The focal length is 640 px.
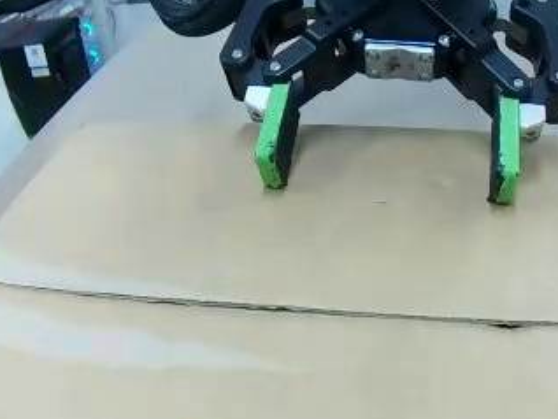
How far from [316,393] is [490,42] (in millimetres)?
163

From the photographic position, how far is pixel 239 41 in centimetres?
27.0

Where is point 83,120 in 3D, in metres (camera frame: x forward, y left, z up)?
(0.570, 0.183, 0.084)

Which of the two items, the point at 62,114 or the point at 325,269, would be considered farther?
the point at 62,114

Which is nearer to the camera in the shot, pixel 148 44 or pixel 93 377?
pixel 93 377

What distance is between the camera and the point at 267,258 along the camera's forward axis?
0.743 feet

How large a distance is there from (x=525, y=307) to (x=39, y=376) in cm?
16.1

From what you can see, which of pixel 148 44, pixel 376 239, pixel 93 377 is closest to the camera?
pixel 93 377

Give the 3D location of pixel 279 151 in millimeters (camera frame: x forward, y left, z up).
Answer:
(251, 0, 23)

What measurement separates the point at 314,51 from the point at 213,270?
103mm

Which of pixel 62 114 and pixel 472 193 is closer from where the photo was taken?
pixel 472 193

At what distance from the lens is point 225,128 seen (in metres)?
0.31

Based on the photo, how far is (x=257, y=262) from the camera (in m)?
0.23

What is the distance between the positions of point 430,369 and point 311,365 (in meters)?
0.04

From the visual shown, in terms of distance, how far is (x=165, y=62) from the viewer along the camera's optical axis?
0.66 m

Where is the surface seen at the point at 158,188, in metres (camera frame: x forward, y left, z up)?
(0.272, 0.052, 0.009)

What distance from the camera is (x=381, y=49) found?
0.27 metres

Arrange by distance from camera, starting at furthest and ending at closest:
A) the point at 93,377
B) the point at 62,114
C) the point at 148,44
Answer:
the point at 148,44 → the point at 62,114 → the point at 93,377

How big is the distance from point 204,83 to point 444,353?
1.531 feet

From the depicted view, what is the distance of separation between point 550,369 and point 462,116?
0.36 m

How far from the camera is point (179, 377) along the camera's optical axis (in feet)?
0.61

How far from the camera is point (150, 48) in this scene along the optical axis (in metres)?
0.69

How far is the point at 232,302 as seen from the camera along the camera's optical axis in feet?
0.69
